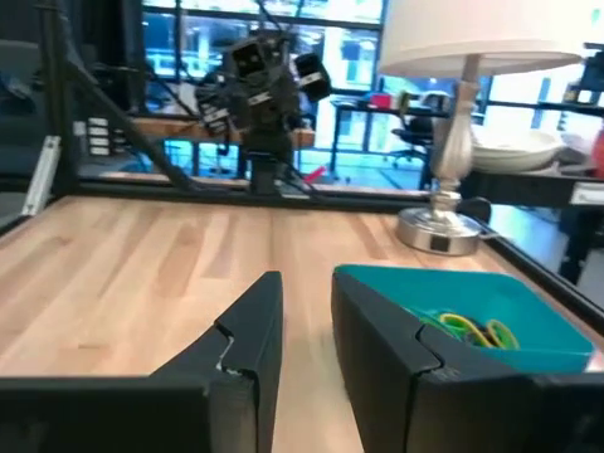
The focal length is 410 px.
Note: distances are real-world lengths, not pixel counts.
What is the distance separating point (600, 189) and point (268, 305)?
157.6 cm

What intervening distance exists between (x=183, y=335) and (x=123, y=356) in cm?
5.6

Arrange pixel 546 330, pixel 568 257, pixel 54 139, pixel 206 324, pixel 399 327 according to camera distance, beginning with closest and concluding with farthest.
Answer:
pixel 399 327 < pixel 546 330 < pixel 206 324 < pixel 54 139 < pixel 568 257

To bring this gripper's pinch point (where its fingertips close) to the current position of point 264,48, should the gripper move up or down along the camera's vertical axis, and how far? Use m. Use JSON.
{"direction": "up", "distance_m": 0.266}

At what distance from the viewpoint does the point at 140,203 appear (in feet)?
2.36

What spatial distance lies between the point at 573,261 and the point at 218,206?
1.77 metres

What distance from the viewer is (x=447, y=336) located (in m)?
0.07

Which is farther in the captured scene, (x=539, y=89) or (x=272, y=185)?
(x=539, y=89)

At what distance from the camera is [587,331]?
45.8 centimetres

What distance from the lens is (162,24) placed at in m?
3.99

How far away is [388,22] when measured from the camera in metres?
0.56

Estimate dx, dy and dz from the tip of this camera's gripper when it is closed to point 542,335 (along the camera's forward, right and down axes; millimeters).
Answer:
(252, 202, 75)

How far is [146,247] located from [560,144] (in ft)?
4.16

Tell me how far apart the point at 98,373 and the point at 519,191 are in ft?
4.25

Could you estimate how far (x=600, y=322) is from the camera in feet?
1.50

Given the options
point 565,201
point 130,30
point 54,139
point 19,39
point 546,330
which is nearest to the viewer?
point 546,330

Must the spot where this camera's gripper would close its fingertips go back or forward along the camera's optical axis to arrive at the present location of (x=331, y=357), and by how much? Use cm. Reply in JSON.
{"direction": "forward", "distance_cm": 26.5}

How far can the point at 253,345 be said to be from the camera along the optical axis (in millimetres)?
66

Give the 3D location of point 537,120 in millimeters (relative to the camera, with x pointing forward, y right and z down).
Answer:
(4306, 2404, -1088)

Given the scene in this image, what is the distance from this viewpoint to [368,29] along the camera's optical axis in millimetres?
4498

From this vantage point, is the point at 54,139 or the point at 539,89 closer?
the point at 54,139

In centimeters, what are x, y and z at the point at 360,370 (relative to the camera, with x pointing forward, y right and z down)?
(8.5, 1.2, 3.0)

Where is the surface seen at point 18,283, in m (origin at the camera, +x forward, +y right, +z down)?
(0.433, -0.315, 0.064)

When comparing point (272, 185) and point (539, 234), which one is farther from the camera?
point (539, 234)

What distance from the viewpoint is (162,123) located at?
1701 mm

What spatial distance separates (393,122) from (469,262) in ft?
14.88

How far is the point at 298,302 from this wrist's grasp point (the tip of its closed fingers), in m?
0.35
